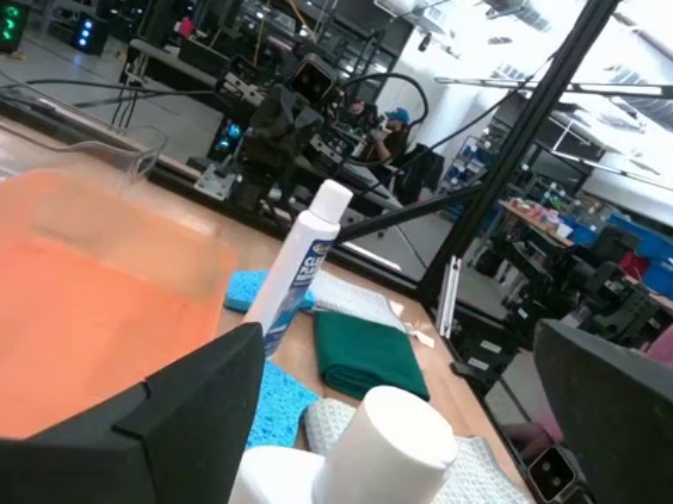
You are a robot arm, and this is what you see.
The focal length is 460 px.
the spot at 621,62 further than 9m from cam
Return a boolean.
False
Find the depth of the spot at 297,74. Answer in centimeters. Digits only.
57.9
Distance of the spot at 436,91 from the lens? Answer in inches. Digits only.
184.6
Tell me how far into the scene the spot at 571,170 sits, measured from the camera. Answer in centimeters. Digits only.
458.5
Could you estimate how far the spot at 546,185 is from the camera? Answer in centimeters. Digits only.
463.8
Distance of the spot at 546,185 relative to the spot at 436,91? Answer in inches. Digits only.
59.1
